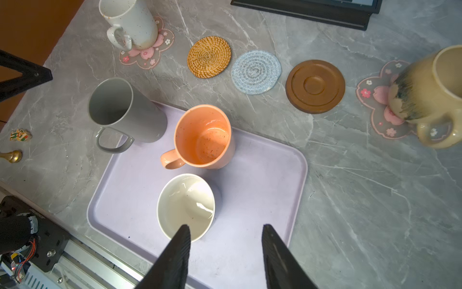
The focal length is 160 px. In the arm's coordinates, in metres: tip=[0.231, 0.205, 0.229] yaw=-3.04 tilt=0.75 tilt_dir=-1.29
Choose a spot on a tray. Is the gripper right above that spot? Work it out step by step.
Tray: pixel (260, 182)
Going straight down, the gripper lands at: (243, 201)
Error right in the picture: about 0.033 m
Error up in the picture: about 0.031 m
Picture right, in the arm's axes = (cos(yaw), sin(yaw)) = (cos(-3.04), sin(-3.04)) = (-0.995, -0.101)
Picture up, in the arm's axes = (-sin(yaw), cos(yaw)) = (0.101, -0.995)
Move = error right * picture right + error up * picture up = 0.033 * (-0.995, -0.101) + 0.031 * (0.101, -0.995) = (-0.030, -0.034) m
Target = tip + move = (0.231, 0.205) + (-0.030, -0.034) = (0.201, 0.171) m
Length of the move = sqrt((-0.030)^2 + (-0.034)^2) = 0.045 m
Lined up (within 0.02 m)? 0.045 >= 0.02, so no
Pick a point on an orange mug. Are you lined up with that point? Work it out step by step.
Orange mug: pixel (204, 148)
Going straight down, the gripper lands at: (243, 201)
Error right in the picture: about -0.072 m
Error up in the picture: about 0.093 m
Picture right, in the arm's axes = (cos(yaw), sin(yaw)) = (cos(-3.04), sin(-3.04)) = (-0.995, -0.101)
Picture up, in the arm's axes = (-sin(yaw), cos(yaw)) = (0.101, -0.995)
Move = error right * picture right + error up * picture up = -0.072 * (-0.995, -0.101) + 0.093 * (0.101, -0.995) = (0.081, -0.085) m
Target = tip + move = (0.231, 0.205) + (0.081, -0.085) = (0.312, 0.120) m
Length of the move = sqrt(0.081^2 + (-0.085)^2) = 0.117 m
Lined up (within 0.02 m)? 0.117 >= 0.02, so no
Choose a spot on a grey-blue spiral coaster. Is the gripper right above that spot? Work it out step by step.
Grey-blue spiral coaster: pixel (255, 71)
Going straight down, the gripper lands at: (243, 201)
Error right in the picture: about 0.038 m
Error up in the picture: about 0.250 m
Picture right, in the arm's axes = (cos(yaw), sin(yaw)) = (cos(-3.04), sin(-3.04)) = (-0.995, -0.101)
Picture up, in the arm's axes = (-sin(yaw), cos(yaw)) = (0.101, -0.995)
Move = error right * picture right + error up * picture up = 0.038 * (-0.995, -0.101) + 0.250 * (0.101, -0.995) = (-0.013, -0.253) m
Target = tip + move = (0.231, 0.205) + (-0.013, -0.253) = (0.218, -0.048) m
Length of the move = sqrt((-0.013)^2 + (-0.253)^2) = 0.253 m
Lined up (within 0.02 m)? 0.253 >= 0.02, so no
